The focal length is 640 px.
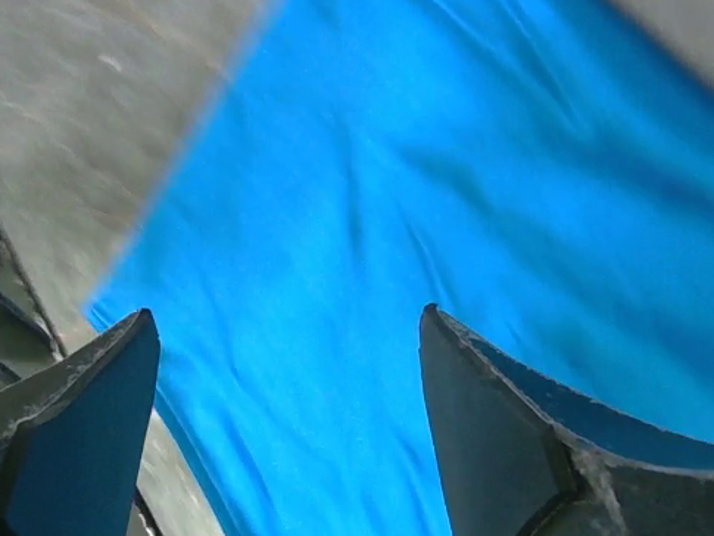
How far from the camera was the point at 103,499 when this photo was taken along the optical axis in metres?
0.10

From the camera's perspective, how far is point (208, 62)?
0.27m

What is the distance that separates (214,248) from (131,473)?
159 mm

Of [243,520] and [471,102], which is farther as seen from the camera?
[243,520]

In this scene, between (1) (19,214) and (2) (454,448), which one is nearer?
(2) (454,448)

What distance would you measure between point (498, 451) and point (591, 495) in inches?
1.16

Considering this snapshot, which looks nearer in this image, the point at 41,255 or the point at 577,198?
the point at 577,198

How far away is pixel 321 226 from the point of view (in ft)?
0.76

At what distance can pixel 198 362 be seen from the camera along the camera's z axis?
28.2cm

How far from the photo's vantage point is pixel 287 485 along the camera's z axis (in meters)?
0.25

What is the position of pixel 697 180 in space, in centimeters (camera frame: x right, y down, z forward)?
(8.2, -2.1, 16.2)

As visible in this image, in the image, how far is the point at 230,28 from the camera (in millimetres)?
259

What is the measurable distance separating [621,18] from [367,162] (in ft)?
0.28

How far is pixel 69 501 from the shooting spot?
88 mm

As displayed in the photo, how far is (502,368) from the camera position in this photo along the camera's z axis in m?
0.11

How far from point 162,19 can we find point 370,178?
144 mm

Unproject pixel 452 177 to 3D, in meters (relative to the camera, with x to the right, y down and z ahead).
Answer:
(0.029, -0.028, 0.200)

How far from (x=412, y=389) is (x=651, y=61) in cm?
11.9

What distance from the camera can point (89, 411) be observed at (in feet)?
0.31

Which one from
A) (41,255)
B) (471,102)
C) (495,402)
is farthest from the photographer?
(41,255)

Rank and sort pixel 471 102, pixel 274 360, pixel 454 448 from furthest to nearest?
pixel 274 360, pixel 471 102, pixel 454 448

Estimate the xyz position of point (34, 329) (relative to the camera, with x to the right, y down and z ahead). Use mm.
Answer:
(-130, 25, 244)

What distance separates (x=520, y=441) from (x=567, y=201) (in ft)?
0.36
